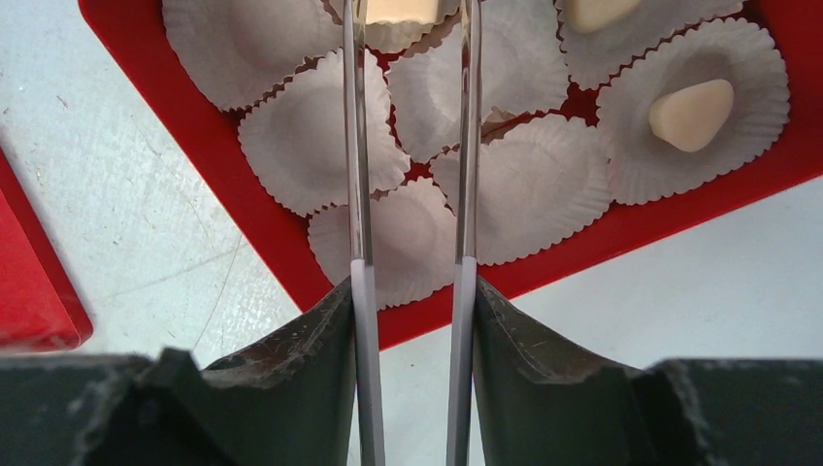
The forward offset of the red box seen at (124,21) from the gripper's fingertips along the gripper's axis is 9.9 cm.
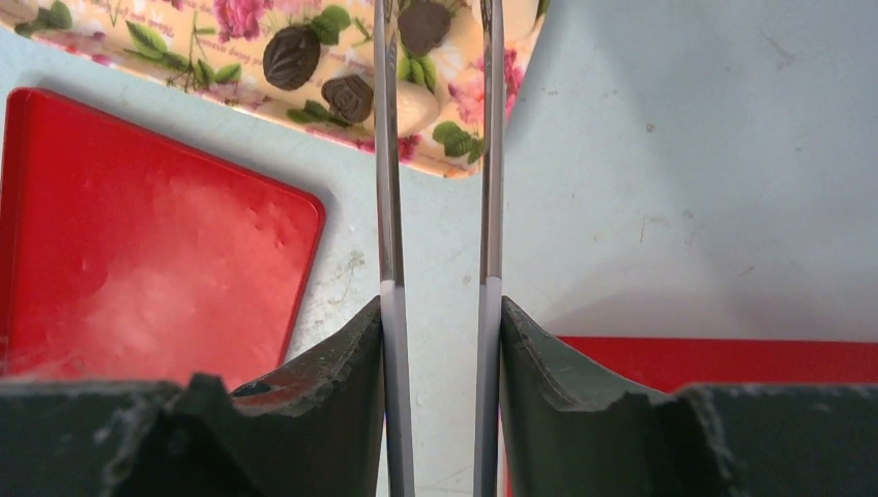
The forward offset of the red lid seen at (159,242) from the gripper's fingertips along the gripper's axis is 10.6 cm.
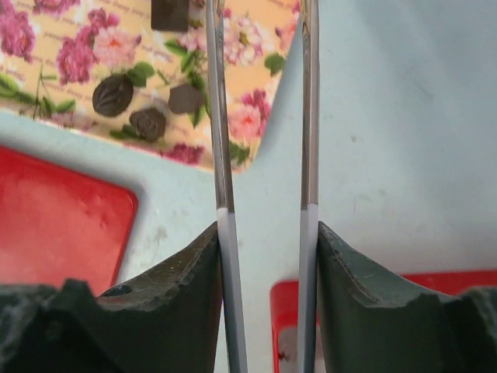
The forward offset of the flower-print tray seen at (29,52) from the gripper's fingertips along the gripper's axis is 16.5 cm.
